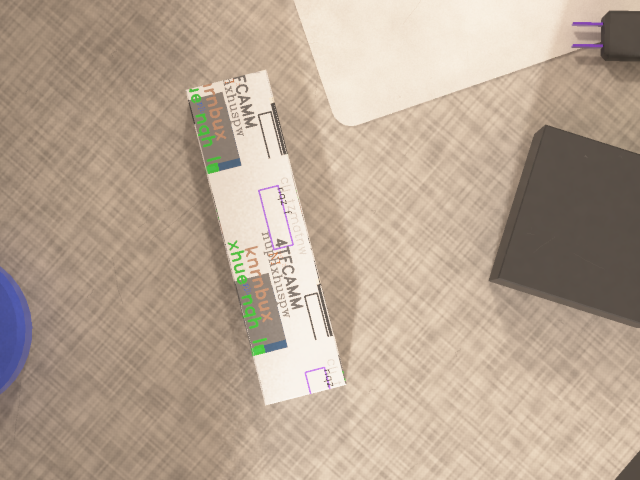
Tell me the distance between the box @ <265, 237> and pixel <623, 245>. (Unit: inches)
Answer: around 7.8 in
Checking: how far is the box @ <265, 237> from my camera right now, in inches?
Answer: around 42.5 in
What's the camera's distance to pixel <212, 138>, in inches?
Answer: around 42.6 in
